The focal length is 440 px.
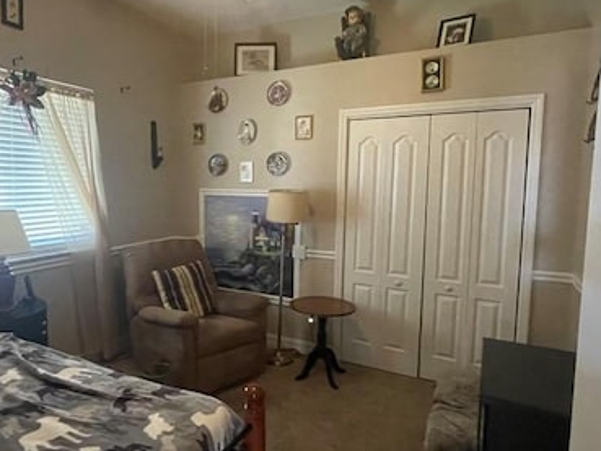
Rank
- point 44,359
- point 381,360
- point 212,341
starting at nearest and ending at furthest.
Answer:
point 44,359 < point 212,341 < point 381,360

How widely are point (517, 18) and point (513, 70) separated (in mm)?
491

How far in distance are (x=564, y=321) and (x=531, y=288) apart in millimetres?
260

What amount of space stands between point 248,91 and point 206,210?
3.85 feet

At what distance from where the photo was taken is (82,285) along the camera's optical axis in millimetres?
3207

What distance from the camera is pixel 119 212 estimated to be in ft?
11.7

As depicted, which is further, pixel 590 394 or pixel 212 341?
pixel 212 341

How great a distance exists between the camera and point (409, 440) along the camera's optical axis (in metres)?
2.71

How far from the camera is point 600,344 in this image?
626 millimetres

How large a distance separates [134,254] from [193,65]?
2072 millimetres

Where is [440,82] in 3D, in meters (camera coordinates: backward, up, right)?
(-3.33, 1.02, 0.96)

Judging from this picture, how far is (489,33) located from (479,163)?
39.0 inches

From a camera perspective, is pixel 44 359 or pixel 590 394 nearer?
pixel 590 394

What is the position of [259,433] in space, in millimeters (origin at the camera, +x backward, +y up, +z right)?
(-1387, -650, -138)

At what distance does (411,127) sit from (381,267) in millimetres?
1091

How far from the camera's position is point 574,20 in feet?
10.6

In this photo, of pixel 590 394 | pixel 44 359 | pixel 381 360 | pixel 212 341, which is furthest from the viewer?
pixel 381 360

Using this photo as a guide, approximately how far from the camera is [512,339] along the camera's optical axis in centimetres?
328

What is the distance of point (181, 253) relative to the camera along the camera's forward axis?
144 inches

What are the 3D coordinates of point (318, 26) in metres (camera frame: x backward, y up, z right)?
(-3.90, 1.74, 0.12)

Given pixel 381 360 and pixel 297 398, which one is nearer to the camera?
pixel 297 398

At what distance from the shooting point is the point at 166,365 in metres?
2.92

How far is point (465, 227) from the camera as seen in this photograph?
3376mm
